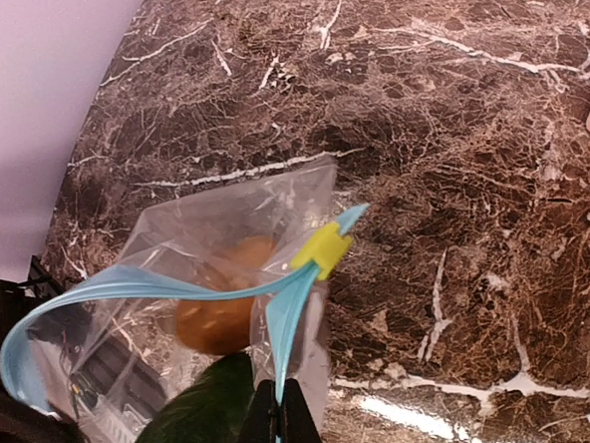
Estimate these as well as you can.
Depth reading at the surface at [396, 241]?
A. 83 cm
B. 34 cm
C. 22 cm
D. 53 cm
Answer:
C
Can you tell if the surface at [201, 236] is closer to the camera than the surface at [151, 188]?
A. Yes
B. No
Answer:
A
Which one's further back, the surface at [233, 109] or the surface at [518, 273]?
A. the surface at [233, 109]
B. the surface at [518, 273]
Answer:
A
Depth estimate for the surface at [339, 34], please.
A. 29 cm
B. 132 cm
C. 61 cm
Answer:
A
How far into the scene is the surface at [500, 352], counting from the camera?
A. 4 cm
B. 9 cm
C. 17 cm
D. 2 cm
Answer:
C
